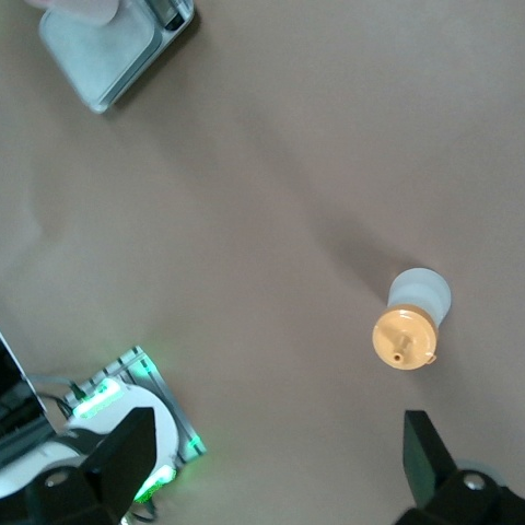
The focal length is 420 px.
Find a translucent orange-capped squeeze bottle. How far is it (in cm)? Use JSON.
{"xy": [404, 336], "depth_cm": 35.1}
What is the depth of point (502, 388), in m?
0.488
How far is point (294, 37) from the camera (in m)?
0.498
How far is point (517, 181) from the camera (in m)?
0.447
